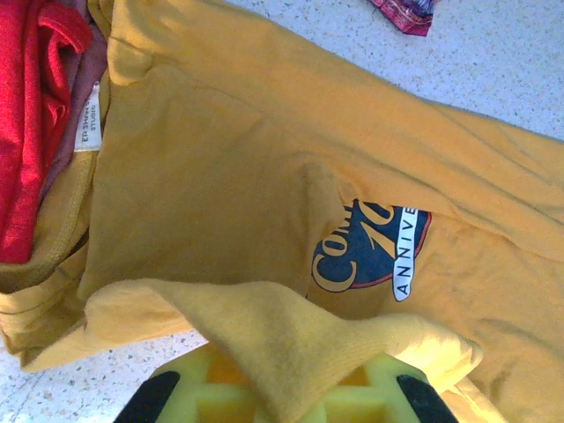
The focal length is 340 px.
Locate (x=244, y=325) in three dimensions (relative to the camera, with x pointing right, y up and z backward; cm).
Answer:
(-0.9, -2.8, -8.2)

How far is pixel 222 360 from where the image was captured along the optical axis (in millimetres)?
71

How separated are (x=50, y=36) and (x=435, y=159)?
0.305 m

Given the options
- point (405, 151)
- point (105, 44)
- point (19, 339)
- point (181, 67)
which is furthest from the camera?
point (405, 151)

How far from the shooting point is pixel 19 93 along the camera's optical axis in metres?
0.179

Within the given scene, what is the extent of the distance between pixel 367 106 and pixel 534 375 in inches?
12.69

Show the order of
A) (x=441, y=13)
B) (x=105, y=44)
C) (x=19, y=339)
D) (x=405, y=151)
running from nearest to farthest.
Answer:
(x=19, y=339) → (x=105, y=44) → (x=405, y=151) → (x=441, y=13)

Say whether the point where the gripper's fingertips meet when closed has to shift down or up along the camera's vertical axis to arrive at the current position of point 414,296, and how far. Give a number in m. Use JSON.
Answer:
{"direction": "down", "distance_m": 0.042}

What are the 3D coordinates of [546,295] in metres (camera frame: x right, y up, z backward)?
(0.281, -0.090, -0.360)

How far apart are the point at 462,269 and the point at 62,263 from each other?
0.326 meters

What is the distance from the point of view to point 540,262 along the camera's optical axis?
1.184ft

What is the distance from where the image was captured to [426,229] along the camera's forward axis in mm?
312

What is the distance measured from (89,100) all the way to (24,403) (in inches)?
7.41

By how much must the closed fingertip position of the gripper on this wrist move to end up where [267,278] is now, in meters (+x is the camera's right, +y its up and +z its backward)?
(-0.011, -0.013, -0.148)

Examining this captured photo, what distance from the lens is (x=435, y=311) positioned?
31.1cm

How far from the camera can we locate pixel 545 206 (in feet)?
1.207

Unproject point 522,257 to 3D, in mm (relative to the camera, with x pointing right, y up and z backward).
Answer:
(249, -48, -352)

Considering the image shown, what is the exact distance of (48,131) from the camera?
0.194 m

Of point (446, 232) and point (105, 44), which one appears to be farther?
point (446, 232)

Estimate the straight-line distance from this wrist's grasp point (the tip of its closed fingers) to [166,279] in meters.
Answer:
0.161

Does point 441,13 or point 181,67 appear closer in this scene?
point 181,67

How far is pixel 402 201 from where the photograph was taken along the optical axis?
30.5 cm

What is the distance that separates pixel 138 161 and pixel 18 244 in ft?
0.268

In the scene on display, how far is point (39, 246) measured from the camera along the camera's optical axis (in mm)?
199

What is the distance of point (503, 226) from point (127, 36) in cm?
36.7

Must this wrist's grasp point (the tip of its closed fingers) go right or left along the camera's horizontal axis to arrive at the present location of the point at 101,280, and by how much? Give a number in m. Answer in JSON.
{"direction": "left", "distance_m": 0.110}
